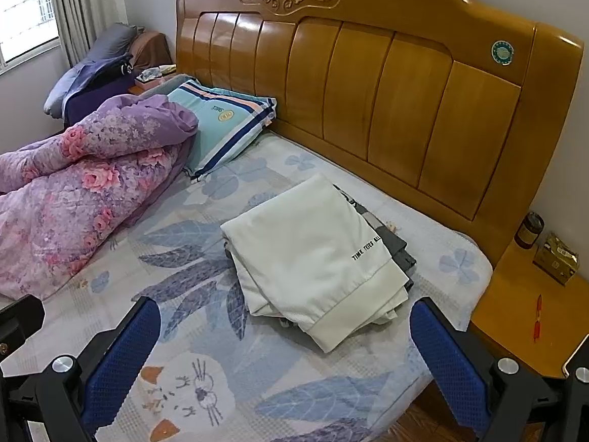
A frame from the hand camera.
### checking depth order, the folded cream garment or the bed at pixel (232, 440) nearer the camera?
The bed

### The folded cream garment: how wide? No need to be exact.
Roughly 31 cm

